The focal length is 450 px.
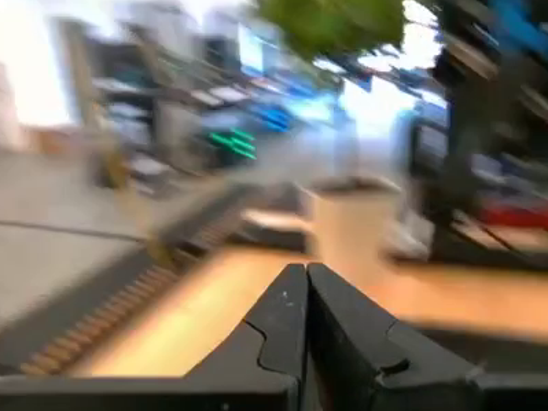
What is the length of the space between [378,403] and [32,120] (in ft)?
20.828

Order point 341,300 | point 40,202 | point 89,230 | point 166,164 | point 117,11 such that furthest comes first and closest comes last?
1. point 117,11
2. point 166,164
3. point 40,202
4. point 89,230
5. point 341,300

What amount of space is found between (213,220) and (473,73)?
3079 millimetres

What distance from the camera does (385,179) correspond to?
2.134ft

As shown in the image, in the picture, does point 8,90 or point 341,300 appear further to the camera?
point 8,90

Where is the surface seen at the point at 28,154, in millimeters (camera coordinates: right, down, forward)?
(-3167, -654, 5675)

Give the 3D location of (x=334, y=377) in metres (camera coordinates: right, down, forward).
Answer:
(0.011, 0.032, 0.082)

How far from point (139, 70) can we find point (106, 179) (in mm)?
1115

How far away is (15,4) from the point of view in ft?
16.924

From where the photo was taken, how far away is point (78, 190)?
4358mm

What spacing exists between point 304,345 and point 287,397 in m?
0.033

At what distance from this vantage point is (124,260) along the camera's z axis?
8.953ft

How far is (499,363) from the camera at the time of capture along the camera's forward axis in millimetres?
453

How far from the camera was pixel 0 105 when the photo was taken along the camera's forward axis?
536.9 cm

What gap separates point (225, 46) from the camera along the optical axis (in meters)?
5.435

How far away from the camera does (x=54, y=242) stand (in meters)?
3.087

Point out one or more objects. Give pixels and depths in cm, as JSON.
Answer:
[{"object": "cup", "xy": [352, 231], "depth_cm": 60.4}]

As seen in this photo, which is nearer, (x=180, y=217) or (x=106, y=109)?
(x=180, y=217)
